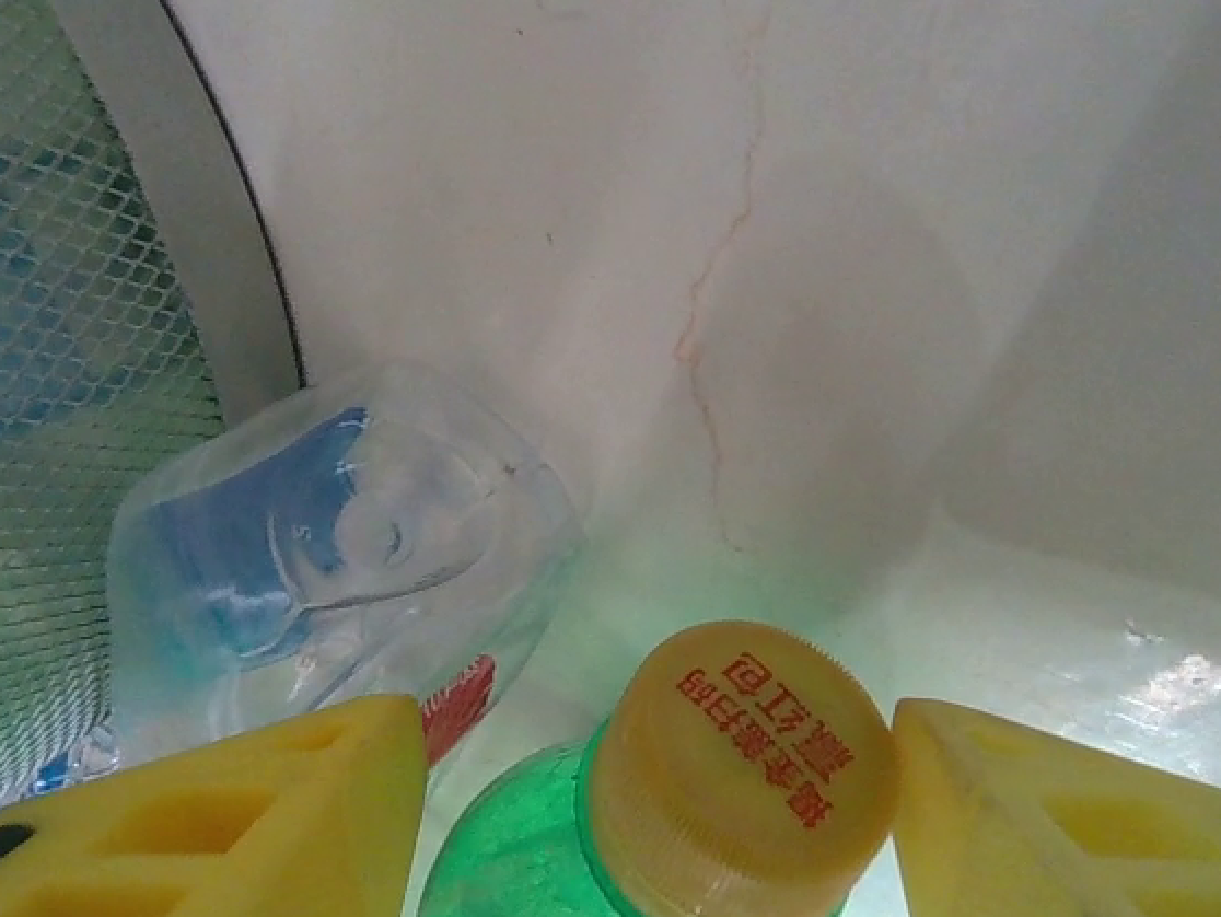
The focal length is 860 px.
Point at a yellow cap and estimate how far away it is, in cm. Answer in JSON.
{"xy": [745, 762], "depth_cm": 8.3}
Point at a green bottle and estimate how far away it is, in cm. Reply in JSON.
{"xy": [710, 828], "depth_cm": 7.9}
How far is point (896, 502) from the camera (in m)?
0.103
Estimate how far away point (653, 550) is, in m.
0.129
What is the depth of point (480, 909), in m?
0.103
